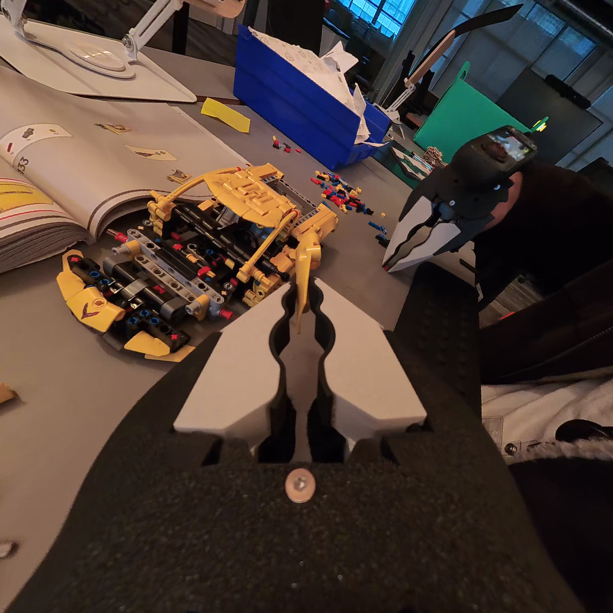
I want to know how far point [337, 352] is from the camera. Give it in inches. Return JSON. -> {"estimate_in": 3.4}
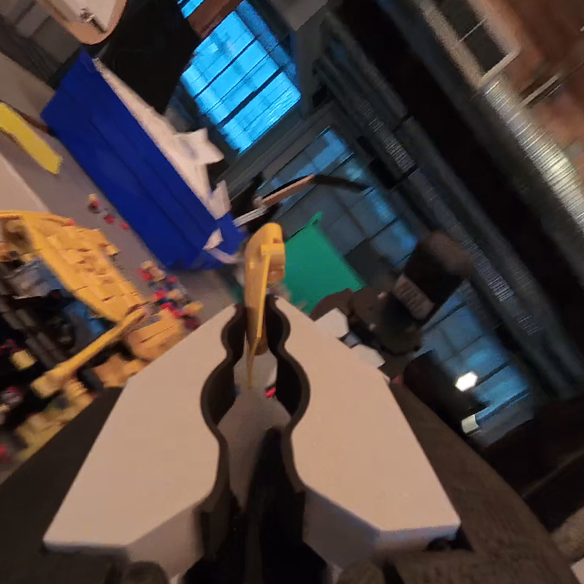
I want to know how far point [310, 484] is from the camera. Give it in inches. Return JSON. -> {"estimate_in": 2.7}
